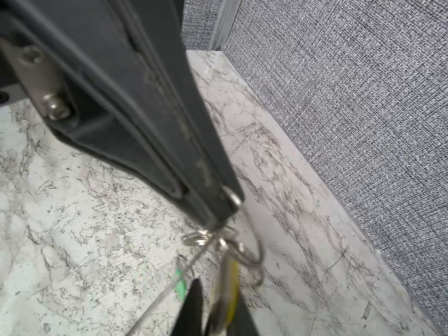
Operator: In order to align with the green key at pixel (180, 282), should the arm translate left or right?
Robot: left
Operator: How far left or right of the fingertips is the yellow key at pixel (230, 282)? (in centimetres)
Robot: right 0.7
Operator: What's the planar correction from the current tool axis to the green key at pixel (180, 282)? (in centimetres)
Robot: left 5.3, down 21.8
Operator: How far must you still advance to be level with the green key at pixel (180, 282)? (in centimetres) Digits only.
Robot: 16.7
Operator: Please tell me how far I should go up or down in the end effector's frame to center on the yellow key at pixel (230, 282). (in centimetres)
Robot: up 1.2
